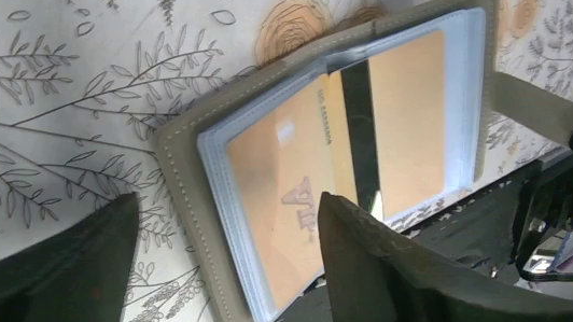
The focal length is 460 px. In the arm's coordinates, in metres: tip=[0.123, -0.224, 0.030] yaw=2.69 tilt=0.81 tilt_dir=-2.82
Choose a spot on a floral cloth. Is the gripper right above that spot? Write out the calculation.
Floral cloth: pixel (17, 17)
Going straight down, the gripper lands at: (213, 195)
Offset right in the image ≈ -0.051 m
Offset up in the image ≈ 0.060 m
Image right, in the arm's axes = (cos(yaw), sin(yaw)) = (cos(2.69), sin(2.69)) = (-0.900, 0.436)
Image up, in the arm's axes = (-sin(yaw), cos(yaw)) = (-0.436, -0.900)
Move = offset right × image right + offset up × image up = -0.051 × (-0.900, 0.436) + 0.060 × (-0.436, -0.900) = (0.020, -0.076) m
New position = tip + move = (0.123, -0.224) + (0.020, -0.076) = (0.143, -0.300) m
Length of the move = √(0.020² + (-0.076)²) = 0.079 m
Lined up (within 0.02 m)? 0.079 ≥ 0.02, so no
